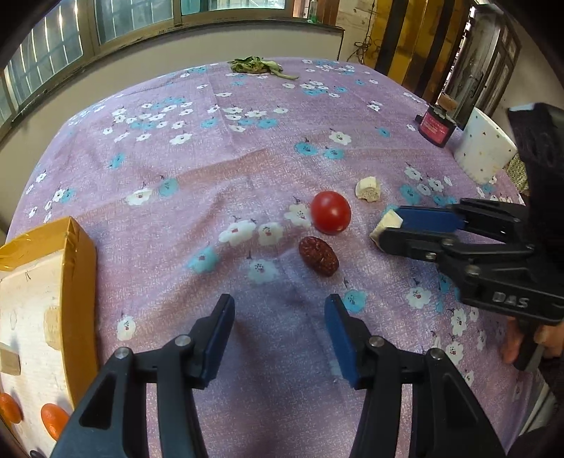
viewer distance to point (370, 136) = 0.238 m
viewer distance to point (153, 179) = 0.177 m
point (362, 81) camera range = 0.367 m
measured depth of point (439, 197) = 0.197 m
distance from point (153, 179) to point (362, 81) = 0.477 m
point (134, 311) depth from viewpoint = 0.117 m
Euclidean point (370, 136)–point (399, 173) = 0.071 m
